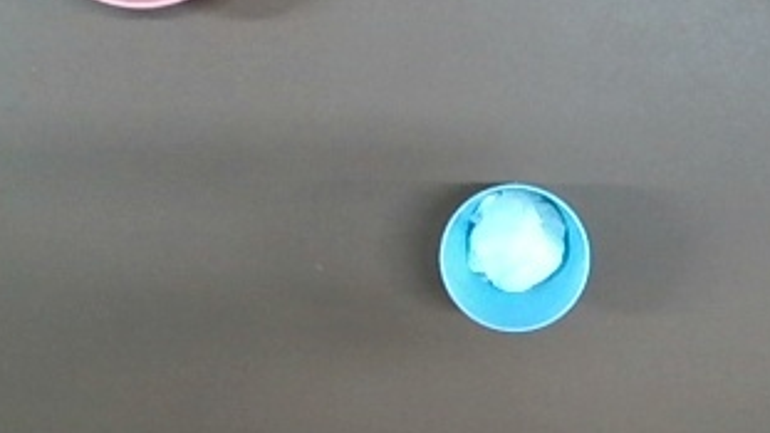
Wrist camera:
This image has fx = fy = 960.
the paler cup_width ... 0.086 m
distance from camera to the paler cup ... 0.554 m
